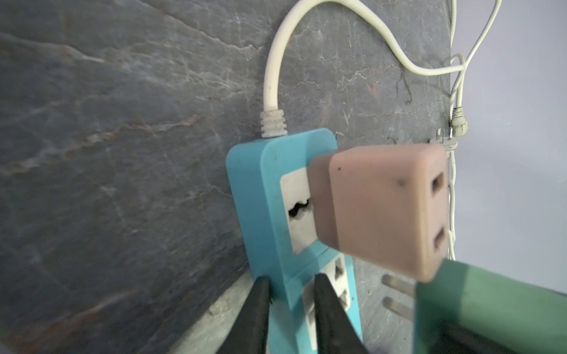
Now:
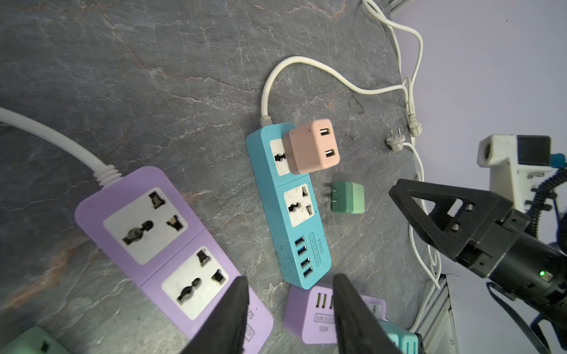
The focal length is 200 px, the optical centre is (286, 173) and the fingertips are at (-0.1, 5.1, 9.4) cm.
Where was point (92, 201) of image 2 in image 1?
out of view
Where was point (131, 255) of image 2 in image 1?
out of view
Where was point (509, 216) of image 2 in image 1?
out of view
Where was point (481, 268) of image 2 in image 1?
out of view
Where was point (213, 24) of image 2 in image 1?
out of view
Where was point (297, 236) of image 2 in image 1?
out of view
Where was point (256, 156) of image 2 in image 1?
[246, 203]
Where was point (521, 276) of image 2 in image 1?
out of view
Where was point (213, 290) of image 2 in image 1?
out of view
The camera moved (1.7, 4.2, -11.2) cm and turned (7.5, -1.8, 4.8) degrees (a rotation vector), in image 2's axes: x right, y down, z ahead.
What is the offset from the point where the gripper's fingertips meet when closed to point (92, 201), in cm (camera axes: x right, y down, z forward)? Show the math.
Match in image 1: out of view, so can't triangulate
Depth ≈ 11.2 cm
Right of the camera ≈ -11.0 cm
Down from the camera ≈ 1.5 cm
Offset = (right, down, depth) - fingertips = (-11.0, 1.5, 11.2) - (-0.1, 5.1, 9.4) = (-10.9, -3.6, 1.8) cm
Between the fingers? no
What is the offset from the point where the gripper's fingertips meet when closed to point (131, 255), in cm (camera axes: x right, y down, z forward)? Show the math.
Match in image 1: out of view, so can't triangulate
Depth ≈ 11.9 cm
Right of the camera ≈ -9.3 cm
Down from the camera ≈ 4.6 cm
Offset = (right, down, depth) - fingertips = (-9.3, 4.6, 11.9) - (-0.1, 5.1, 9.4) = (-9.2, -0.5, 2.5) cm
Between the fingers? no
